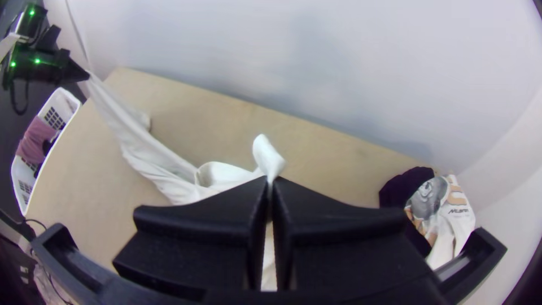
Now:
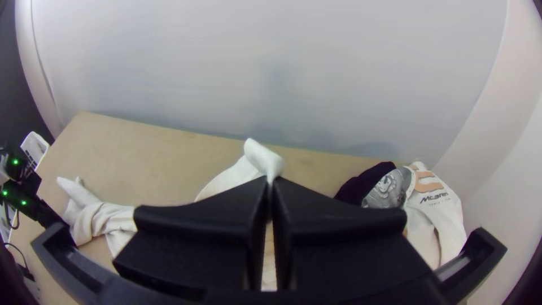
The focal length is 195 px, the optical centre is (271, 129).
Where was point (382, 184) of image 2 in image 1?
[424, 189]
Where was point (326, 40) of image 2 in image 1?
[405, 45]
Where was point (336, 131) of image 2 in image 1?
[388, 126]
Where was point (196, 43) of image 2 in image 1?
[275, 17]
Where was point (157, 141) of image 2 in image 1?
[213, 109]
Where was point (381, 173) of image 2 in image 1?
[422, 177]
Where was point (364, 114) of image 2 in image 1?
[416, 117]
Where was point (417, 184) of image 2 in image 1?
[449, 196]
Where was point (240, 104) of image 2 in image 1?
[308, 85]
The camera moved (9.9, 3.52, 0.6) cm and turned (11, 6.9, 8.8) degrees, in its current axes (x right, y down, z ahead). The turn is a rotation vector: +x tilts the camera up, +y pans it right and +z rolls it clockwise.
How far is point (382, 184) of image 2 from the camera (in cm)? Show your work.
Match in image 1: (424, 189)
Lens distortion: too large to triangulate
Depth ≈ 30.9 cm
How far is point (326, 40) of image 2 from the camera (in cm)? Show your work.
Match in image 1: (405, 45)
Lens distortion: too large to triangulate
Depth ≈ 35.1 cm
